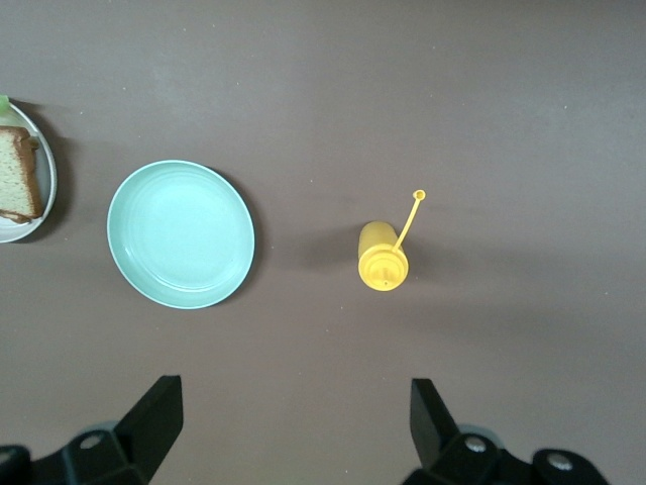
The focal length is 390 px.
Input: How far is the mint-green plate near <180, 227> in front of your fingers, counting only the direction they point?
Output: approx. 0.371m
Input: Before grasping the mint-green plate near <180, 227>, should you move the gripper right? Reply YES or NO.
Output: NO
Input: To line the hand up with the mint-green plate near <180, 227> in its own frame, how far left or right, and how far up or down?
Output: left 0.182m, up 0.039m
